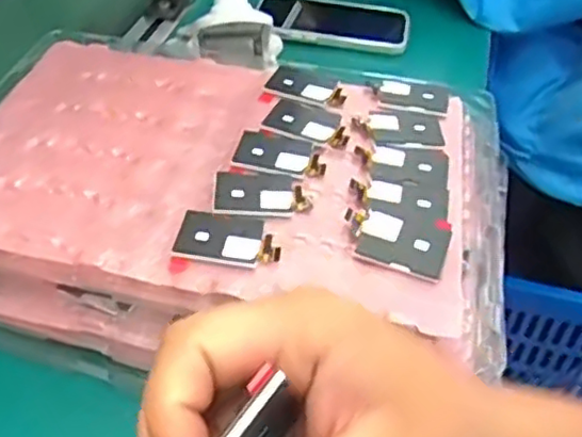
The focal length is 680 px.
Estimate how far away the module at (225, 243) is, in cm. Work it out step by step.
Endpoints: (176, 235), (281, 250)
True size ~ 5.9 cm
Size in pixels = sqrt((281 - 176)**2 + (250 - 235)**2) = 106 px
Depth = focal length * true size / size in pixels = 680 * 5.9 / 106 = 37.8 cm
